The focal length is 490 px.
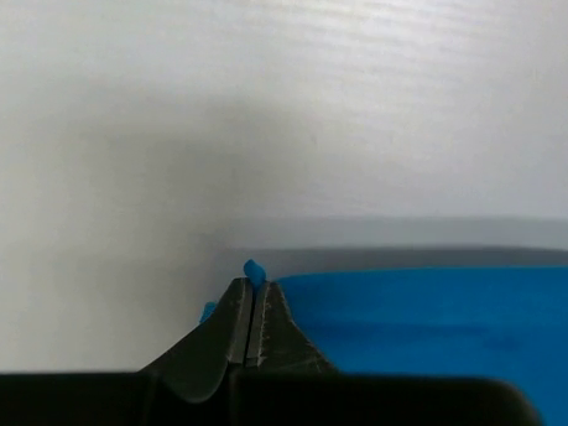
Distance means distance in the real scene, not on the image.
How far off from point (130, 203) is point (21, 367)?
9.3 centimetres

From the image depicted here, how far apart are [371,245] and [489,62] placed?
8.0cm

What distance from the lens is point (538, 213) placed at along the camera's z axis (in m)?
0.196

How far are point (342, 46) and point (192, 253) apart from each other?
9.6 cm

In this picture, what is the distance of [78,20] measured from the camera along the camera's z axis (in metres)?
0.167

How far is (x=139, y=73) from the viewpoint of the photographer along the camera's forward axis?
0.567 feet

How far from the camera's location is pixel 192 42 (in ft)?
0.560

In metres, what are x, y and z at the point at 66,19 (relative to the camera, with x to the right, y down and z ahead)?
(-0.074, -0.066, 0.166)

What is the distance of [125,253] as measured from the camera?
0.633 feet

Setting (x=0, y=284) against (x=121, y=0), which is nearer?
(x=121, y=0)

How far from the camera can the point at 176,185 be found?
0.186 metres

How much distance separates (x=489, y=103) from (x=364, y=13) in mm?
57

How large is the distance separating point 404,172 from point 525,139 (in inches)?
1.86

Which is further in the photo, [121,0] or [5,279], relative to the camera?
[5,279]

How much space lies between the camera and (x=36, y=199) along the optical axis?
185 millimetres

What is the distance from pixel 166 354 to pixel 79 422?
5.8 centimetres

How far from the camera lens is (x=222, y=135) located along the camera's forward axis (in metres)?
0.181

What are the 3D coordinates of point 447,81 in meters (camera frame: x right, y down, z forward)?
(0.059, -0.047, 0.179)

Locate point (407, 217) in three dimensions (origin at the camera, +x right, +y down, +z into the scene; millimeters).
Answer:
(49, 2, 194)

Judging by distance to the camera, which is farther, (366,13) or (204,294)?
(204,294)

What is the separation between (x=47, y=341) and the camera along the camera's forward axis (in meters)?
0.204
